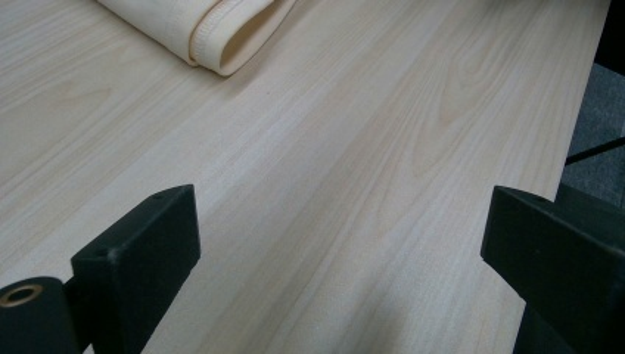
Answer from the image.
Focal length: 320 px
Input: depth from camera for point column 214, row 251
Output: 14.1 centimetres
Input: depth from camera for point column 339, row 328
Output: 12.9 centimetres
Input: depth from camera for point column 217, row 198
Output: 15.3 centimetres
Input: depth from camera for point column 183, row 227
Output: 8.3 centimetres
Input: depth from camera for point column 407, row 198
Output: 16.0 centimetres
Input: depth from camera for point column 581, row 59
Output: 22.5 centimetres
